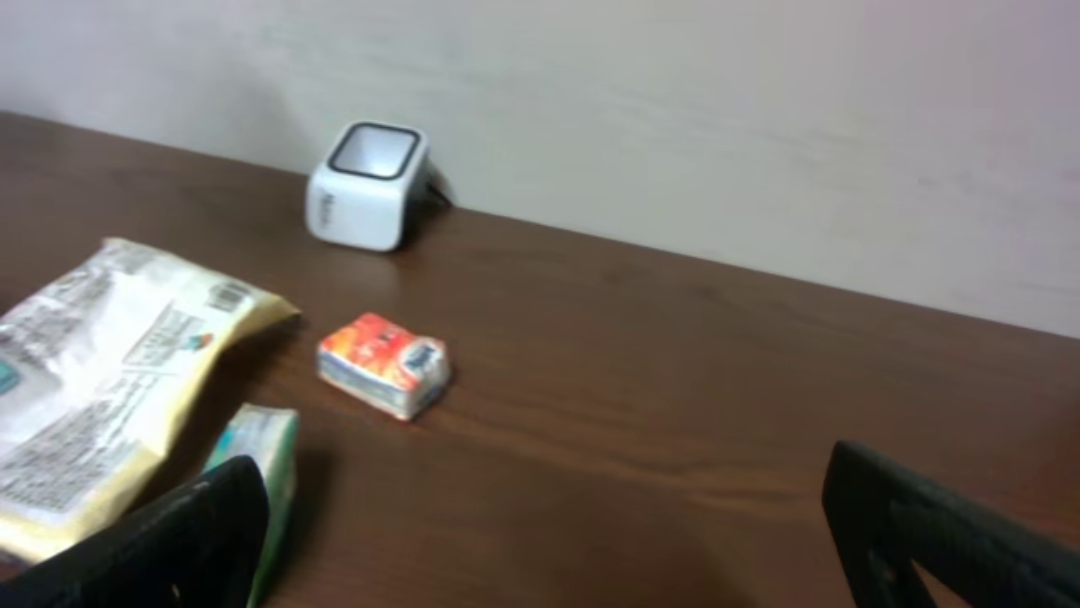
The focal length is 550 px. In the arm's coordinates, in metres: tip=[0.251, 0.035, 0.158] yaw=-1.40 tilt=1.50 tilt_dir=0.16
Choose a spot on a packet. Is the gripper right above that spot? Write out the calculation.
Packet: pixel (113, 338)
Spot straight below the gripper: below the picture
Error right in the picture: about -0.218 m
Error up in the picture: about 0.182 m
Picture right, in the arm's axes = (cos(yaw), sin(yaw)) = (cos(-1.40), sin(-1.40)) = (0.170, -0.985)
Picture up, in the arm's axes = (-sin(yaw), cos(yaw)) = (0.985, 0.170)
Move = error right * picture right + error up * picture up = -0.218 * (0.170, -0.985) + 0.182 * (0.985, 0.170) = (0.142, 0.246) m
Target = tip + move = (0.251, 0.035) + (0.142, 0.246) = (0.393, 0.281) m
Distance to move = sqrt(0.142^2 + 0.246^2) = 0.284 m
Lined up (within 0.02 m)? 0.284 >= 0.02, so no
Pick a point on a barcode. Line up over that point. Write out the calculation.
Barcode: pixel (230, 293)
Spot straight below the gripper: below the picture
Error right in the picture: about -0.179 m
Error up in the picture: about 0.234 m
Picture right, in the arm's axes = (cos(yaw), sin(yaw)) = (cos(-1.40), sin(-1.40)) = (0.170, -0.985)
Picture up, in the arm's axes = (-sin(yaw), cos(yaw)) = (0.985, 0.170)
Move = error right * picture right + error up * picture up = -0.179 * (0.170, -0.985) + 0.234 * (0.985, 0.170) = (0.200, 0.216) m
Target = tip + move = (0.251, 0.035) + (0.200, 0.216) = (0.451, 0.251) m
Distance to move = sqrt(0.200^2 + 0.216^2) = 0.294 m
Lined up before moving (within 0.02 m)? 0.294 >= 0.02, so no
